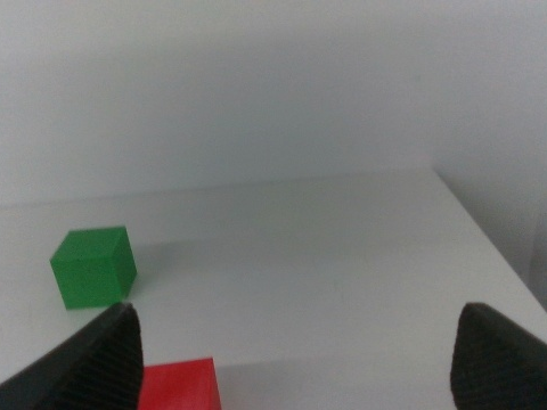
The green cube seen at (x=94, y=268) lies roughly 0.343 metres from the fingertips.
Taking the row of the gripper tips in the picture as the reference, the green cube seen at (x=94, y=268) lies above it.
